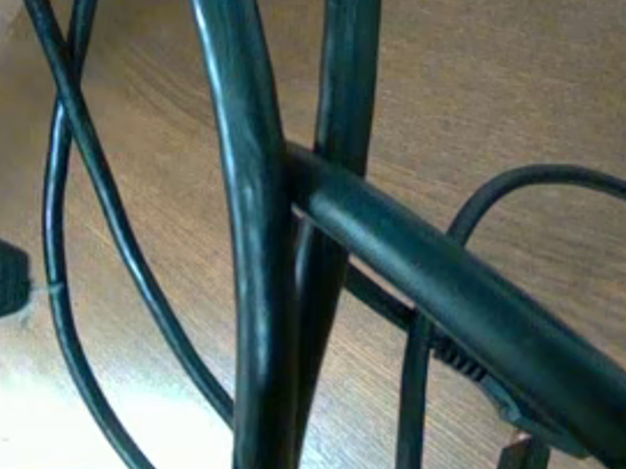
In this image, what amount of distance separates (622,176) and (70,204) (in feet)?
1.382

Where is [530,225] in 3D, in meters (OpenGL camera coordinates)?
(0.096, 0.004, -0.340)

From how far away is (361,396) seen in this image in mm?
359

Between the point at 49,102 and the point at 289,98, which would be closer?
the point at 289,98

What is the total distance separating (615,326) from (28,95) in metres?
0.595

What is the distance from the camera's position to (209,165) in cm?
49.9

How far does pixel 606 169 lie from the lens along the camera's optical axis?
32.7 cm

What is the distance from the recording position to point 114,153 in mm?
578

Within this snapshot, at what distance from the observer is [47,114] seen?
0.674 metres

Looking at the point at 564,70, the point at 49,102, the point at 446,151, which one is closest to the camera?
the point at 564,70

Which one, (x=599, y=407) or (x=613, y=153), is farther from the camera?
(x=613, y=153)

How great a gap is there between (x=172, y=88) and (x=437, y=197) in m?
0.263

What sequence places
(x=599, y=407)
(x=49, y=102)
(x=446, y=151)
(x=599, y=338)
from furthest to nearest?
(x=49, y=102) → (x=446, y=151) → (x=599, y=338) → (x=599, y=407)

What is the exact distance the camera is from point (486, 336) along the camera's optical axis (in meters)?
0.062

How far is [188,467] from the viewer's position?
41.0 centimetres

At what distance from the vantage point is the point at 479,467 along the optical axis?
1.022ft

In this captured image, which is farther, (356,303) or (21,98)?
(21,98)

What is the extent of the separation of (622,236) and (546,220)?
3.4cm

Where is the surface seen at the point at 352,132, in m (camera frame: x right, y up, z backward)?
(0.004, 0.010, -0.079)

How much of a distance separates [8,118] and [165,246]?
0.327 metres

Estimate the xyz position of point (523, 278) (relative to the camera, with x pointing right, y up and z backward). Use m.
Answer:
(0.091, -0.019, -0.332)

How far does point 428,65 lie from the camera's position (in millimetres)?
412

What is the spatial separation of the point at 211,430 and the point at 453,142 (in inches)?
7.95
